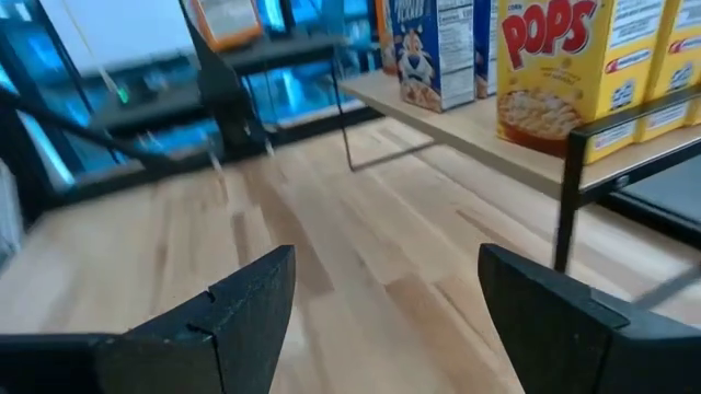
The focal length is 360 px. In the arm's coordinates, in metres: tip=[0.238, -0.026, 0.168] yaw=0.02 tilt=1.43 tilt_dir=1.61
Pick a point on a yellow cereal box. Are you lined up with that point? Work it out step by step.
Yellow cereal box: at (675, 71)
Spot straight below the gripper: below the picture
Error right in the picture ≈ 0.175 m
Error up in the picture ≈ 0.126 m
Picture right, in the arm's axes = (cos(yaw), sin(yaw)) = (cos(0.02), sin(0.02)) = (1.000, 0.020)
Picture up, in the arm's axes = (-sin(yaw), cos(yaw)) = (-0.020, 1.000)
Move = error right × picture right + error up × picture up = 0.175 × (1.000, 0.020) + 0.126 × (-0.020, 1.000) = (0.172, 0.130) m
New position = tip + move = (0.238, -0.026) + (0.172, 0.130) = (0.410, 0.104) m
Distance to move = √(0.172² + 0.130²) = 0.216 m
Lined up (within 0.02 m)? 0.216 ≥ 0.02, so no
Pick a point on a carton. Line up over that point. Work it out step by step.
Carton: at (483, 71)
Spot straight below the gripper: below the picture
Error right in the picture ≈ 0.109 m
Error up in the picture ≈ 0.265 m
Picture right, in the arm's axes = (cos(yaw), sin(yaw)) = (cos(0.02), sin(0.02)) = (1.000, 0.020)
Picture up, in the arm's axes = (-sin(yaw), cos(yaw)) = (-0.020, 1.000)
Move = error right × picture right + error up × picture up = 0.109 × (1.000, 0.020) + 0.265 × (-0.020, 1.000) = (0.104, 0.267) m
New position = tip + move = (0.238, -0.026) + (0.104, 0.267) = (0.342, 0.241) m
Distance to move = √(0.104² + 0.267²) = 0.287 m
Lined up already (within 0.02 m)? 0.287 ≥ 0.02, so no
